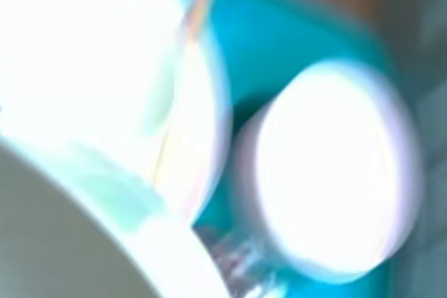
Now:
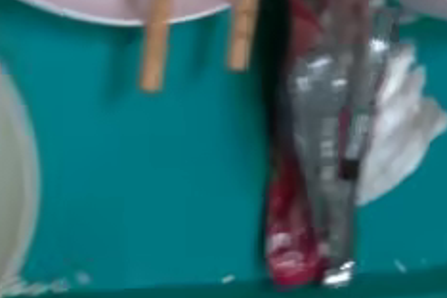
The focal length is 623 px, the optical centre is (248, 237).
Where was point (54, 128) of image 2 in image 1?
out of view
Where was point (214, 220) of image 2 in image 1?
out of view
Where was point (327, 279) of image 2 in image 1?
out of view
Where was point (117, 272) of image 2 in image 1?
out of view
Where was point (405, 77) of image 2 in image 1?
out of view
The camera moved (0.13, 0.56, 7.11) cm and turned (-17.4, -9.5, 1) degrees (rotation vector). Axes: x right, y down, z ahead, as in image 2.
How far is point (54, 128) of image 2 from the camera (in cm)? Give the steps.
In image 1: out of view, so can't triangulate
Estimated depth ≈ 22.8 cm
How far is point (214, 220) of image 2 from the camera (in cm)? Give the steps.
In image 1: out of view, so can't triangulate
Estimated depth ≈ 26.7 cm
